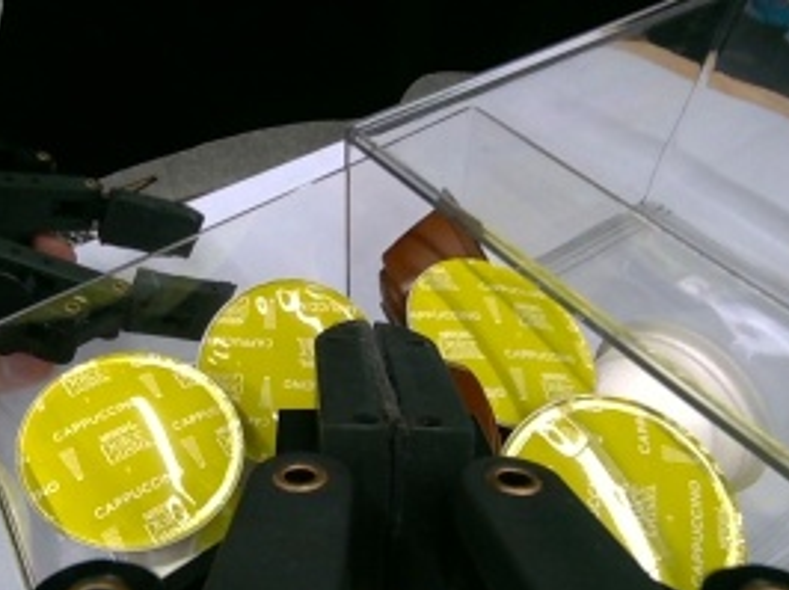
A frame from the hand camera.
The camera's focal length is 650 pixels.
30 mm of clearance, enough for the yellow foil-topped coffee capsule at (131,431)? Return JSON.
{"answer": false}
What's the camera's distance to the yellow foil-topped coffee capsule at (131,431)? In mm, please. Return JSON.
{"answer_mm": 154}
